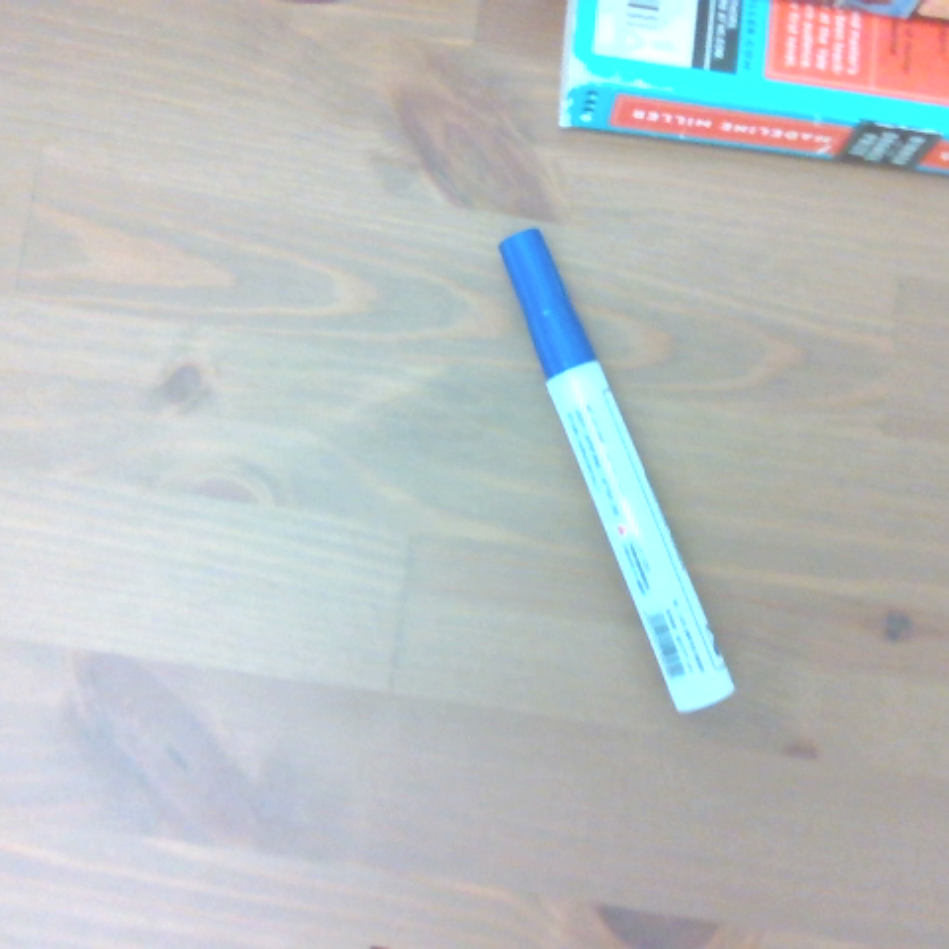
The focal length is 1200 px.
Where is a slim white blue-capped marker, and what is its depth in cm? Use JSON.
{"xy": [617, 469], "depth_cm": 31.8}
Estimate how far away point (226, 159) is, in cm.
33.8
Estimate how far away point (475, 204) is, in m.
0.340
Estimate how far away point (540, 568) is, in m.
0.332
